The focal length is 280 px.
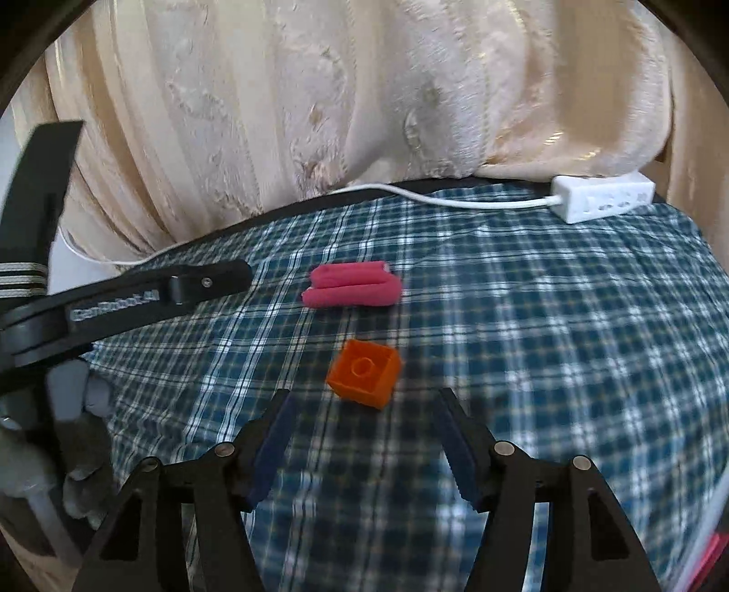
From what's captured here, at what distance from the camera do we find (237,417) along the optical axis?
0.18m

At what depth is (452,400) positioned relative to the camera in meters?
0.10

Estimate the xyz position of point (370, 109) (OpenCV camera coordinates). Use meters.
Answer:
(0.004, -0.228, 0.241)

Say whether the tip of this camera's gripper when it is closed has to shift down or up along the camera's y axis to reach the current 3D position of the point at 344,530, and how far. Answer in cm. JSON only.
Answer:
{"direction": "down", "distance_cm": 7.3}

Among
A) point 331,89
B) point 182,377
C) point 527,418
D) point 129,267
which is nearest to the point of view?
point 527,418

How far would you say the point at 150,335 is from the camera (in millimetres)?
285

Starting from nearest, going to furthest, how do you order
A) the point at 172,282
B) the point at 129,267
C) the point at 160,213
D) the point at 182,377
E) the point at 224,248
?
the point at 172,282 < the point at 182,377 < the point at 224,248 < the point at 160,213 < the point at 129,267

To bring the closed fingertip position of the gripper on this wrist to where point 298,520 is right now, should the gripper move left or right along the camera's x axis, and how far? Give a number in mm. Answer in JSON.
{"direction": "left", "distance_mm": 39}

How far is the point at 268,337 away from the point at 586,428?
23.6 cm

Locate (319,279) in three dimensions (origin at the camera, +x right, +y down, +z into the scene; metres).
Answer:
(-0.038, -0.033, 0.225)

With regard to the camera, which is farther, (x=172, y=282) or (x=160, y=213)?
(x=160, y=213)

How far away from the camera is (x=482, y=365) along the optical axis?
0.16 meters

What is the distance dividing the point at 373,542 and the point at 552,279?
0.21m

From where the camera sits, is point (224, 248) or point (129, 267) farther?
point (129, 267)

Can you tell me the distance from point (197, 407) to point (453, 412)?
19.7cm

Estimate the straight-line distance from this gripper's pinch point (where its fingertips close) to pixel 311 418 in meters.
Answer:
0.06

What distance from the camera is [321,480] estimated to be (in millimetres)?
137

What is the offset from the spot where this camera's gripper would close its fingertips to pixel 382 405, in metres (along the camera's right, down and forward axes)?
(0.008, 0.012, 0.024)

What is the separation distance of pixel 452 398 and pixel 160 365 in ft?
0.95

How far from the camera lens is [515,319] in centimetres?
17.3

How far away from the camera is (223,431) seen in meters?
0.17

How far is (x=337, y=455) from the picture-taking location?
14.6 cm

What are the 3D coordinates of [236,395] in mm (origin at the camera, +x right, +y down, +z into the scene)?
(-99, 57, 191)

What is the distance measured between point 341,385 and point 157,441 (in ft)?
0.59

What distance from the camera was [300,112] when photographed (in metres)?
0.27

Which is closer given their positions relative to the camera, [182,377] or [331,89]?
[182,377]

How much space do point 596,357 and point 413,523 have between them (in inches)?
5.85
